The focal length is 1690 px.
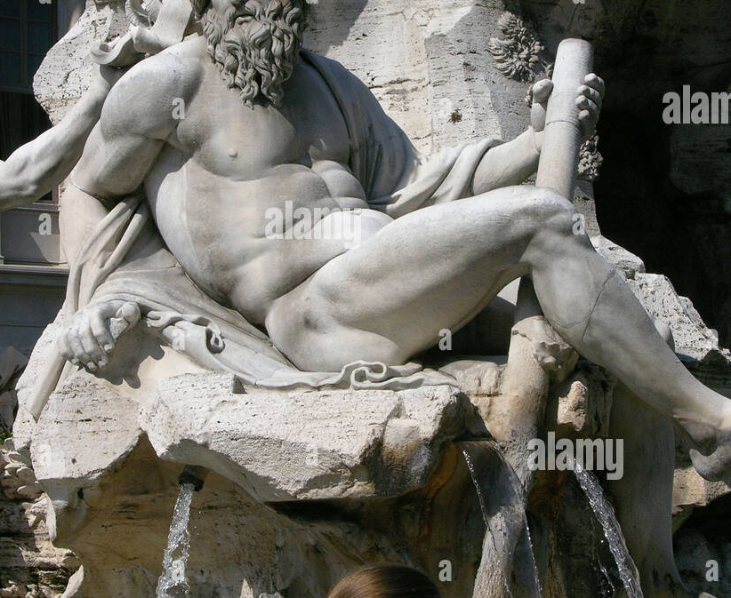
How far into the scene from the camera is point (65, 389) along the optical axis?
5.79 m

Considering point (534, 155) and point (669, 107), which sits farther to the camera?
point (669, 107)

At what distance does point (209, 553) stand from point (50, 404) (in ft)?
2.63

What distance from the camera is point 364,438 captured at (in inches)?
201

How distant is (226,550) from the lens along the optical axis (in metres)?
6.04

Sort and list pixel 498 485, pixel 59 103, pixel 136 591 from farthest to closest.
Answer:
1. pixel 59 103
2. pixel 136 591
3. pixel 498 485

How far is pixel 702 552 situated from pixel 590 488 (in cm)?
165

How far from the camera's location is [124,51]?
6.17 m

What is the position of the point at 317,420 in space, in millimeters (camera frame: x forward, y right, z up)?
(5186, -146, -372)

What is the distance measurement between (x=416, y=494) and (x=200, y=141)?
58.4 inches

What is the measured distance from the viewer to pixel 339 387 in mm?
5424

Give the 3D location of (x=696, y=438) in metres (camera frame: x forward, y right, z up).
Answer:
(5.55, 1.08, -0.45)

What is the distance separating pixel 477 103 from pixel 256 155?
5.49ft

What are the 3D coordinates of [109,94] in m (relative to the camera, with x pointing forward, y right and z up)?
(6.02, -0.91, 0.73)

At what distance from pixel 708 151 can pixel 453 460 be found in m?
3.94

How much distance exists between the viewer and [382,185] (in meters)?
6.30

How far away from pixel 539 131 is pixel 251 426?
5.46 feet

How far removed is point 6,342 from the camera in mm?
16986

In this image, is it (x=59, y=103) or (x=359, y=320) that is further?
(x=59, y=103)

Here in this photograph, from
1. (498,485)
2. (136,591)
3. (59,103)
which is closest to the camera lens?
(498,485)

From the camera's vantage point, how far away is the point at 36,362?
614cm

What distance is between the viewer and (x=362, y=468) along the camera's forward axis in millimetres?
5079

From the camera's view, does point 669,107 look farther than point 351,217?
Yes
